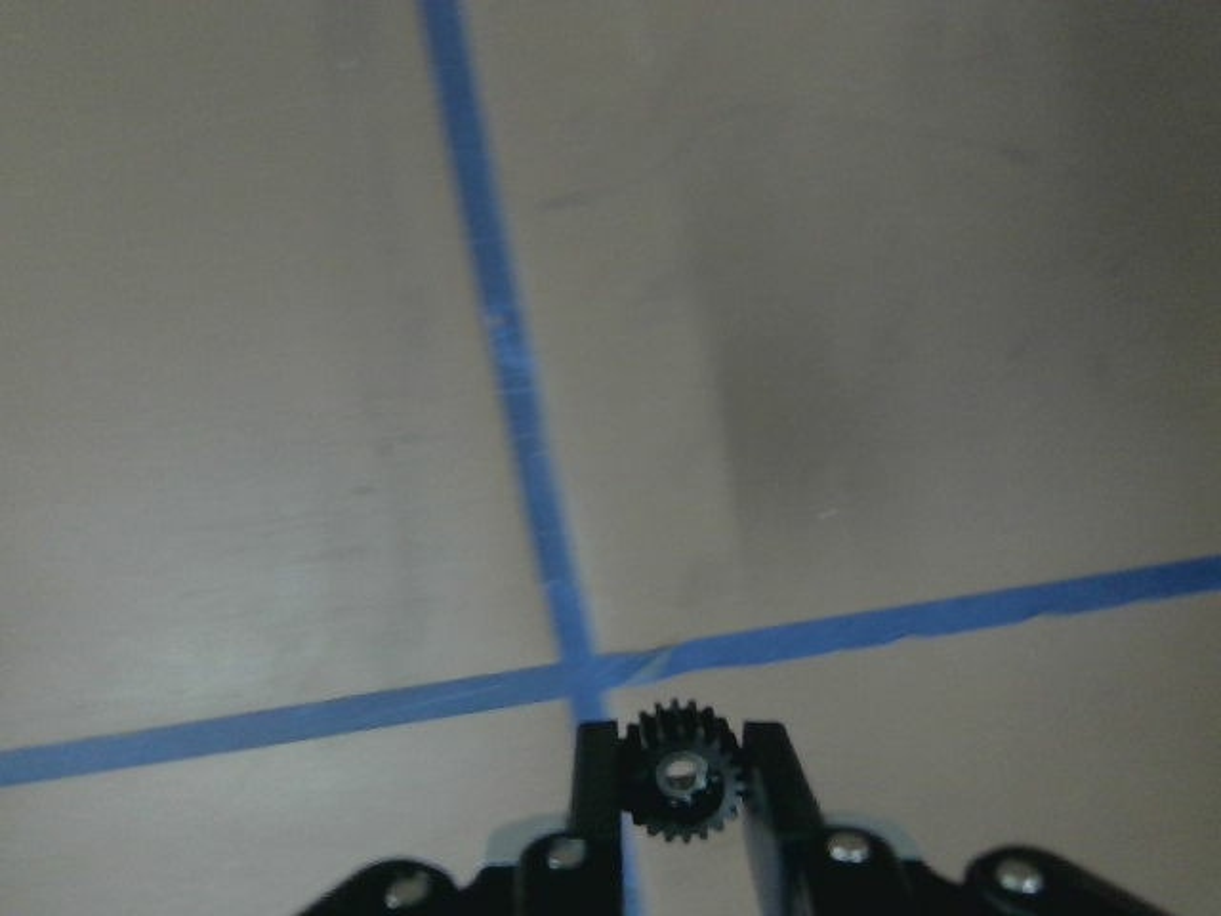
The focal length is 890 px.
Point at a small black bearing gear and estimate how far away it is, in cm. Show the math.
Location: (680, 754)
Edges: (677, 702), (687, 840)
Apparent size = √((687 − 677)² + (840 − 702)²) = 138 px
Physical size ≈ 2.1 cm
Depth = focal length × physical size / apparent size = 890 × 2.1 / 138 = 13.5 cm
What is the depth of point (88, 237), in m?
0.21
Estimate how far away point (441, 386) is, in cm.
22.1
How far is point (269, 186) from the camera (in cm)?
21.3
